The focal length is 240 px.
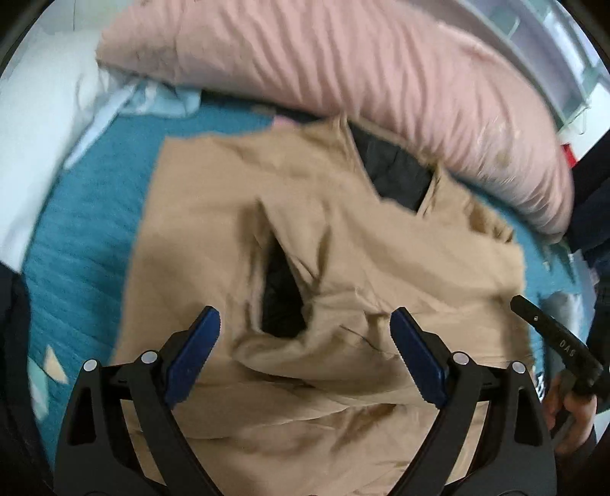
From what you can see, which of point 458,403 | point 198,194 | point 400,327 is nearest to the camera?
point 458,403

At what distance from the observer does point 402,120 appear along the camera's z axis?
9.02 inches

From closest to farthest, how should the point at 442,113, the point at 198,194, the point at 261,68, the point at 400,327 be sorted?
the point at 400,327 < the point at 198,194 < the point at 261,68 < the point at 442,113

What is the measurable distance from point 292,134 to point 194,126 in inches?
4.56

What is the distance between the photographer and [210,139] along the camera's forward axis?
17.1 centimetres

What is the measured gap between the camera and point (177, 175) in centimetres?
14.6

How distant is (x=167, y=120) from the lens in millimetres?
205

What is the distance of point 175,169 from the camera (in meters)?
0.147

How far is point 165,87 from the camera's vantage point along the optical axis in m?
0.206

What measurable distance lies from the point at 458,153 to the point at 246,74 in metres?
0.285

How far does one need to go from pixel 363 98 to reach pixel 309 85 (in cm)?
6.0

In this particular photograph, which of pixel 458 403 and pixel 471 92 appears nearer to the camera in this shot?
pixel 458 403

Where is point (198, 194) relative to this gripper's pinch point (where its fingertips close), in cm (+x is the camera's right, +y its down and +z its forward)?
(-7.4, -7.1, 1.6)

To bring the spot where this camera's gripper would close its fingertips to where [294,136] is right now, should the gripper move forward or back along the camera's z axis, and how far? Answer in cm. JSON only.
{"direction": "forward", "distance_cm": 6.5}

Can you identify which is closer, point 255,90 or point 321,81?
point 321,81

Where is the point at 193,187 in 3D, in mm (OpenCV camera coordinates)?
(-80, -42, 147)

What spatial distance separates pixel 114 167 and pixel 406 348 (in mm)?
272

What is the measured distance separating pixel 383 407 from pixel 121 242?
0.774 ft

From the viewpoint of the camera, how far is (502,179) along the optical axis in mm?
272

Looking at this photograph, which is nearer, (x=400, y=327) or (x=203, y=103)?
(x=400, y=327)

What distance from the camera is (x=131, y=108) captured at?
19.5 centimetres

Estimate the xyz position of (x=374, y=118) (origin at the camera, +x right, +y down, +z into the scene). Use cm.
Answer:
(7.9, -15.0, 23.5)

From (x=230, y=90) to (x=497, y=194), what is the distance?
0.478m

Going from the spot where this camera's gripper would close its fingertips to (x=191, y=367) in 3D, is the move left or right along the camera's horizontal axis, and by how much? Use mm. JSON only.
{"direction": "left", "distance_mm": 45}

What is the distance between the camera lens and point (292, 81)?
0.202 meters

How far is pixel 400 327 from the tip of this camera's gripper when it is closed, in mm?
55

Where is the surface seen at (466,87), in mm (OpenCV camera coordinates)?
(201, -200, 190)
